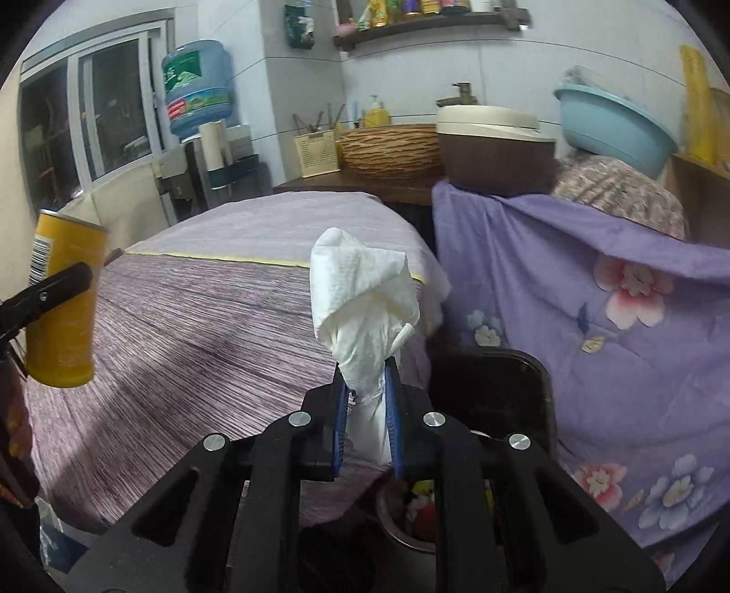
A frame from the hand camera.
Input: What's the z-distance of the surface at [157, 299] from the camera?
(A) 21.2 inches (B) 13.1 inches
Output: (B) 13.1 inches
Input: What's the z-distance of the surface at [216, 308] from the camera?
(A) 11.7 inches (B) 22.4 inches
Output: (A) 11.7 inches
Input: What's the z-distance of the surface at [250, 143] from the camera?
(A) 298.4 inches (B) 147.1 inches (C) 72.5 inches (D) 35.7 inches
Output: (D) 35.7 inches
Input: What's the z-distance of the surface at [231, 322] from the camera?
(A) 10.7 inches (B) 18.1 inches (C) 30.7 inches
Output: (A) 10.7 inches
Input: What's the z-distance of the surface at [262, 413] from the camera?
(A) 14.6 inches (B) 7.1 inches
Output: (B) 7.1 inches
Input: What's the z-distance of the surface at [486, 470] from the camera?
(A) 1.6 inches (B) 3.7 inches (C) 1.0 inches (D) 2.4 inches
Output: (D) 2.4 inches
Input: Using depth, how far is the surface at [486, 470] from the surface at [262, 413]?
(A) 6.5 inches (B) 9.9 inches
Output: (A) 6.5 inches
